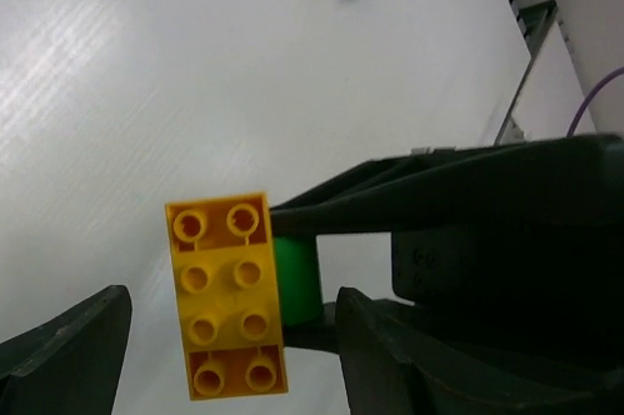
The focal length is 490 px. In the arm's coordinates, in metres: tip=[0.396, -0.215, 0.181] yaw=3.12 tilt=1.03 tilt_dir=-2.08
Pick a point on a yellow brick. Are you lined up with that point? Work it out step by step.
Yellow brick: pixel (219, 236)
Spot straight below the gripper: (230, 296)
Error right in the picture ≈ -0.002 m
Error up in the picture ≈ 0.019 m
Picture right, in the arm's axes = (cos(yaw), sin(yaw)) = (cos(3.12), sin(3.12)) = (-1.000, 0.022)
Picture up, in the arm's axes = (-sin(yaw), cos(yaw)) = (-0.022, -1.000)
Move = error right × picture right + error up × picture up = -0.002 × (-1.000, 0.022) + 0.019 × (-0.022, -1.000) = (0.002, -0.019) m
Goal = tip + move = (0.396, -0.215) + (0.002, -0.019) = (0.398, -0.234) m
Length of the move = √(0.002² + (-0.019)²) = 0.019 m
Lined up (within 0.02 m)? 0.019 < 0.02, so yes
